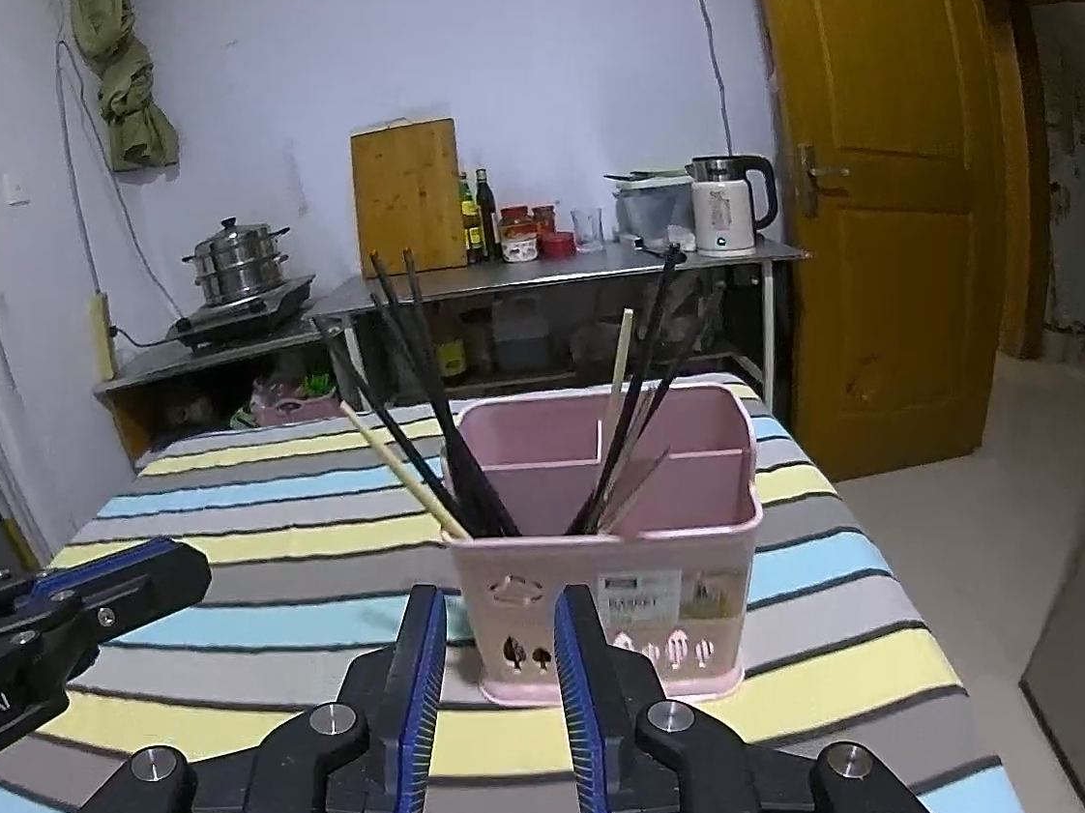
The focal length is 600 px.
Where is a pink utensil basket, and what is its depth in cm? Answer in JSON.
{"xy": [668, 576], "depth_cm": 25.6}
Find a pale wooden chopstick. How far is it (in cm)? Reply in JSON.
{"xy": [394, 463], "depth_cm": 27.1}
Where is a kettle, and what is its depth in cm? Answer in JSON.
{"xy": [727, 223], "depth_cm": 121.0}
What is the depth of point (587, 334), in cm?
167.0
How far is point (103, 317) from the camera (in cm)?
133.2
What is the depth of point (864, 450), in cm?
157.8
